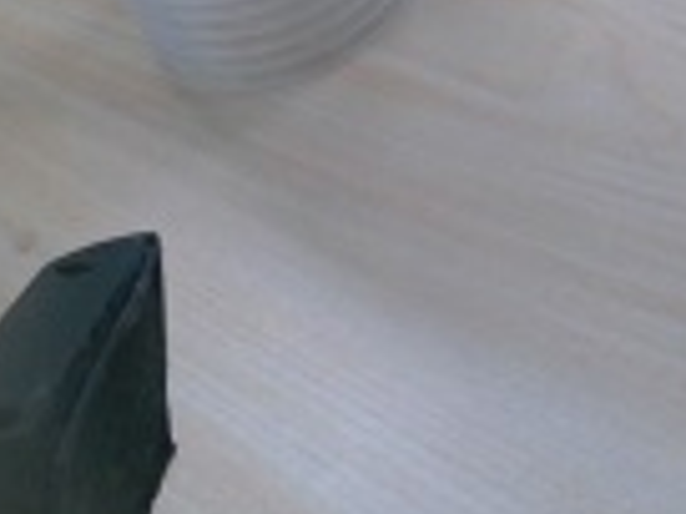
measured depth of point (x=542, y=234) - 20.1 cm
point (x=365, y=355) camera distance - 19.6 cm
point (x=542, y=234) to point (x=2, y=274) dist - 11.5 cm
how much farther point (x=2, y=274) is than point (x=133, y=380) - 14.2 cm
